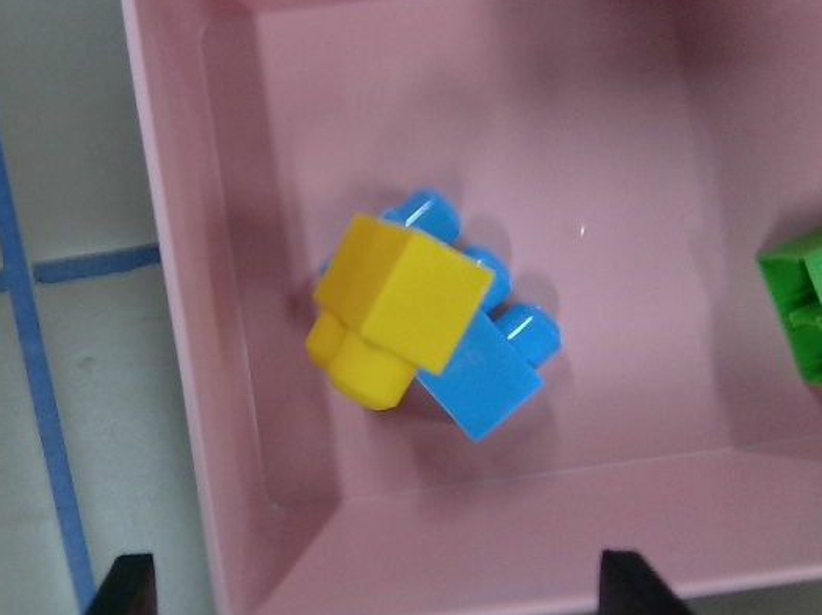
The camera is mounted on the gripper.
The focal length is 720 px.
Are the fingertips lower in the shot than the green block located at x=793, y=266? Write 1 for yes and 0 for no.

1.

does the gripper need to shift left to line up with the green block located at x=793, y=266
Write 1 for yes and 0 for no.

0

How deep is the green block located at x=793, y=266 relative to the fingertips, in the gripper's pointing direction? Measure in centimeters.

Roughly 18.5 centimeters.

